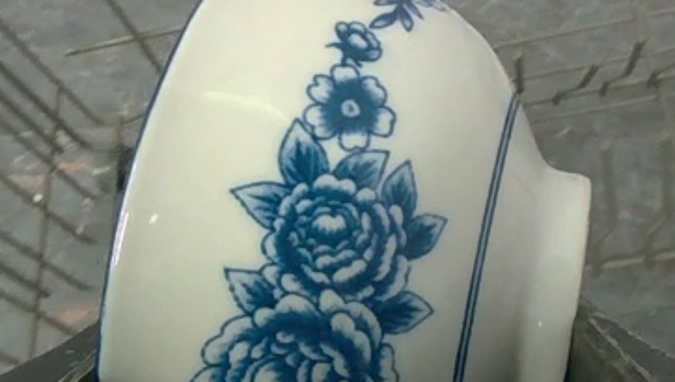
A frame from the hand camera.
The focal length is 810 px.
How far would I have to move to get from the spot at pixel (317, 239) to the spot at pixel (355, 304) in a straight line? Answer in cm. 0.9
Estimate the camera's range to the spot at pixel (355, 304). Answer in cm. 10.0
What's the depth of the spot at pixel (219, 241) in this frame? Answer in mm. 98
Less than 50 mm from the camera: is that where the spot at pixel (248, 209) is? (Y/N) N
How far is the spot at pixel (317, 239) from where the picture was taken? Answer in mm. 99
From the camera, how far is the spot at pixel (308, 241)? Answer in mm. 99
